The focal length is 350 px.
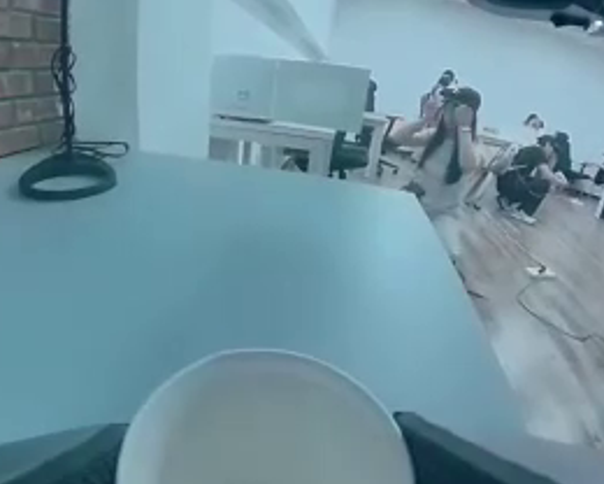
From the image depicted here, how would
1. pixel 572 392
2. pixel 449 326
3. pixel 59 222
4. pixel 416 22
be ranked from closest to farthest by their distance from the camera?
pixel 449 326
pixel 59 222
pixel 572 392
pixel 416 22

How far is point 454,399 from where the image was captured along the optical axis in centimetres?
20.6

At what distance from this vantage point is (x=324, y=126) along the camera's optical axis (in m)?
1.35

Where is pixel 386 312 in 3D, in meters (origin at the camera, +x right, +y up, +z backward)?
(0.071, -0.059, -0.288)

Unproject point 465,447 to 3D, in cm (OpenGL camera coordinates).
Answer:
(3.6, -4.3, -6.6)

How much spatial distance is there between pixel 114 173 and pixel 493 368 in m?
0.54

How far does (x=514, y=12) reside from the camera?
149 mm

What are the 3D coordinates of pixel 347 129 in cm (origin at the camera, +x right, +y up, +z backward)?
(18.0, 43.9, -134.1)

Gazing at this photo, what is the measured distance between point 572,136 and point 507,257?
3393 mm

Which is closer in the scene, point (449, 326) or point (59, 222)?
point (449, 326)

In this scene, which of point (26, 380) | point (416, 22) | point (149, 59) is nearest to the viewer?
point (26, 380)

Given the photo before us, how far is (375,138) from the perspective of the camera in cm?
312.9

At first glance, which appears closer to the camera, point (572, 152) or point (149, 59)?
point (149, 59)

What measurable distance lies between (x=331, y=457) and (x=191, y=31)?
3.497 ft

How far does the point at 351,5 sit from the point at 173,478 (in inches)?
220.55

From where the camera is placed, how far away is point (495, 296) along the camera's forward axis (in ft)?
6.37

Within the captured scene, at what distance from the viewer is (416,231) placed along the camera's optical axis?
484 mm

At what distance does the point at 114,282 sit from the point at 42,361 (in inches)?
3.84

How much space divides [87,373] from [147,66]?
2.495 ft

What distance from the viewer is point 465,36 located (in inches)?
168.86

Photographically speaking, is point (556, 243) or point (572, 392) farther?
point (556, 243)

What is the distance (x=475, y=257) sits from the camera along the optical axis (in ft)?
7.97

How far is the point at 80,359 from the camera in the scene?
0.18m
